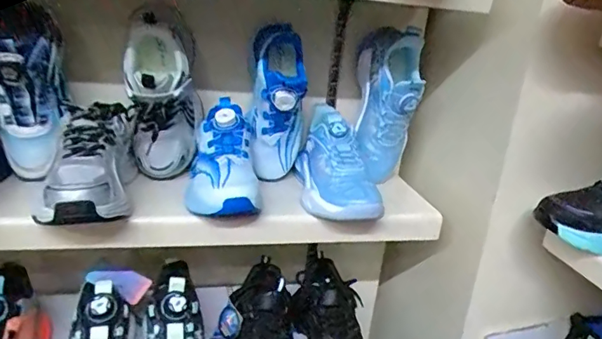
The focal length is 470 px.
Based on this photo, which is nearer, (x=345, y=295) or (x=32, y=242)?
(x=32, y=242)

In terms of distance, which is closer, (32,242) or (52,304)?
(32,242)

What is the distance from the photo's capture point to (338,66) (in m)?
0.774

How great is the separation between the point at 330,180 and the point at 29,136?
1.310 feet

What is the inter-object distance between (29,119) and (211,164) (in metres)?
0.244

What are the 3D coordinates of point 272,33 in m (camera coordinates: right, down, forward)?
(-0.039, -0.188, 0.653)

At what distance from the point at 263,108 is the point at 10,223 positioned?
13.60 inches

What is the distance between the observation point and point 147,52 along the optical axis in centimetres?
63.4

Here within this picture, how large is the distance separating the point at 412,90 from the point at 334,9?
0.170 m

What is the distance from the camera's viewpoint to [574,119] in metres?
0.638

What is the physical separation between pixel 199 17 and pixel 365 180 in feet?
0.954

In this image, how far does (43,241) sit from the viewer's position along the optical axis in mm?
565

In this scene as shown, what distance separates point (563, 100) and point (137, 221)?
22.55 inches

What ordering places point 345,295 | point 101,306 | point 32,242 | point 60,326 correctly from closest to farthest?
point 32,242 → point 101,306 → point 345,295 → point 60,326

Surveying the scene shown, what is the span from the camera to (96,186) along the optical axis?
1.725 feet

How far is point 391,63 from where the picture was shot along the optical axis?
71.1cm

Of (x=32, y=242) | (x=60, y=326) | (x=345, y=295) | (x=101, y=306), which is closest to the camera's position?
(x=32, y=242)

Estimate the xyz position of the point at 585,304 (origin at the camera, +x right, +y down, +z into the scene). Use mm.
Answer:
(442, 210, 734)

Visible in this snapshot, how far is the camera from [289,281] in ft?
2.955

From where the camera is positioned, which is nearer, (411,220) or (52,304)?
(411,220)

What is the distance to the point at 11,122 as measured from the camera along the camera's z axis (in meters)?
0.620

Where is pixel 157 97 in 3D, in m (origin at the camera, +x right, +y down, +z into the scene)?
(-0.186, -0.094, 0.614)

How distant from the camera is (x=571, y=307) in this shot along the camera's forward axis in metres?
0.733
